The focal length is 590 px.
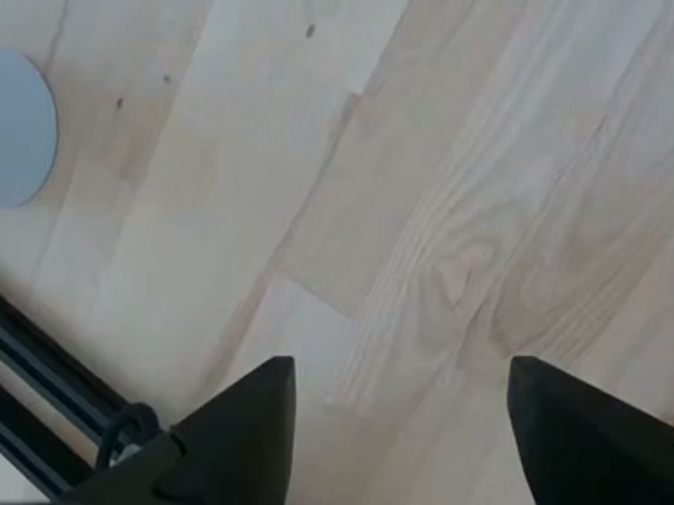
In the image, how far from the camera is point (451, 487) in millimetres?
264

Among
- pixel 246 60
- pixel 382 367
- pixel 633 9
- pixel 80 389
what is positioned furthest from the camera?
pixel 80 389

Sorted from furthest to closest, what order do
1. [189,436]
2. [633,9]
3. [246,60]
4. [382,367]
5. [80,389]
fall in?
[80,389] → [246,60] → [382,367] → [633,9] → [189,436]

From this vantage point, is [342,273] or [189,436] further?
[342,273]

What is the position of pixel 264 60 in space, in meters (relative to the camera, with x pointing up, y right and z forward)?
(0.092, -0.035, 0.291)

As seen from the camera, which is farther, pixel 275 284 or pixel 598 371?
pixel 275 284

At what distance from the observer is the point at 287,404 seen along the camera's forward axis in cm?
9.2

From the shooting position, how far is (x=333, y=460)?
0.946ft

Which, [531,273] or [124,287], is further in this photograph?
[124,287]

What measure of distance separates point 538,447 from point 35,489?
0.381m

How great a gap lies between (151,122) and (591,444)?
296 mm

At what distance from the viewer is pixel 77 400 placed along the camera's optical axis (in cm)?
33.0

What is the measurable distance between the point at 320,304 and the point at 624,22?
17.4cm

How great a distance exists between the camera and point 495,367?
25.3 centimetres

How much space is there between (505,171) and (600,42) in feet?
0.196

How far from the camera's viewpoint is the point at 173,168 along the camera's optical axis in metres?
0.317

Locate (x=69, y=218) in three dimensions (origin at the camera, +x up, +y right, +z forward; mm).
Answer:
(19, -157, 350)

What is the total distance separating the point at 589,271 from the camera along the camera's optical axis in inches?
9.25

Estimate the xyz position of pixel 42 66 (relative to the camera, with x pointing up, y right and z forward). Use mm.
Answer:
(108, -171, 351)

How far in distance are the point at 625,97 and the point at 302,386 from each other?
0.193 m

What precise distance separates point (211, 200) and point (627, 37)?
20.2 centimetres

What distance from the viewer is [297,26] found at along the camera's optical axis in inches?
11.10

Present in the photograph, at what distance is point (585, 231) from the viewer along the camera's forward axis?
23.5 centimetres
